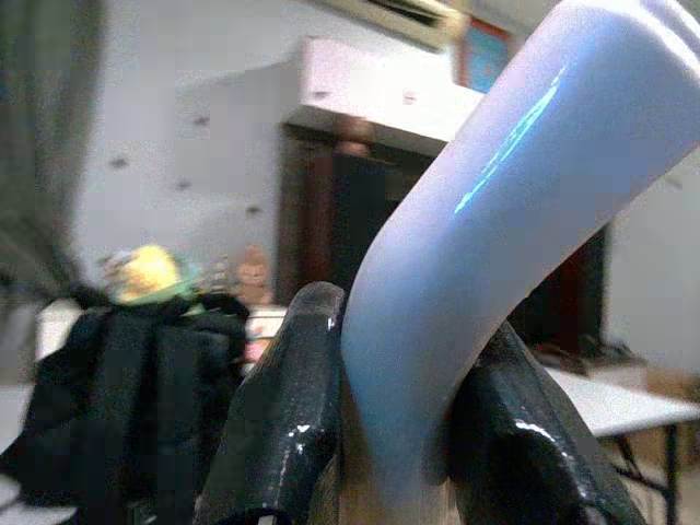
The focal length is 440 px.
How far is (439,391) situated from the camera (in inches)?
2.53

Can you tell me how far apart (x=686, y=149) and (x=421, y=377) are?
0.162 feet

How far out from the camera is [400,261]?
0.061 metres

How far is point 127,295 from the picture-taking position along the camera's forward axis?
0.528m

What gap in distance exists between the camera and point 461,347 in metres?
0.061

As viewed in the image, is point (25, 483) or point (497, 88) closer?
point (497, 88)

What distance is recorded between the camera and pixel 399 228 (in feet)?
0.211

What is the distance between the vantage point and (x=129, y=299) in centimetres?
52.2

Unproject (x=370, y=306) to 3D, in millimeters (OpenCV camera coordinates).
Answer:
(3, 7, 63)

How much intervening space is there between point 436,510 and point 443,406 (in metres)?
0.021

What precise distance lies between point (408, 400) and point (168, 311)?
0.513 m

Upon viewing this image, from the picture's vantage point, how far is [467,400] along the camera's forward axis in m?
0.063

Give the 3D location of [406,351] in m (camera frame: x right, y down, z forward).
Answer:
(0.008, 0.013, 0.062)

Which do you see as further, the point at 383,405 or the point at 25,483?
the point at 25,483

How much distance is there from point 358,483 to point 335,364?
0.076 ft

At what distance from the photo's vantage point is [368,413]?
6.7cm

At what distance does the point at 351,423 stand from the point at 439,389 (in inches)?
0.57

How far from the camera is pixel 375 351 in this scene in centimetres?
6.3

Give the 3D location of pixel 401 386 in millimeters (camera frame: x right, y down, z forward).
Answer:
(8, 19, 64)
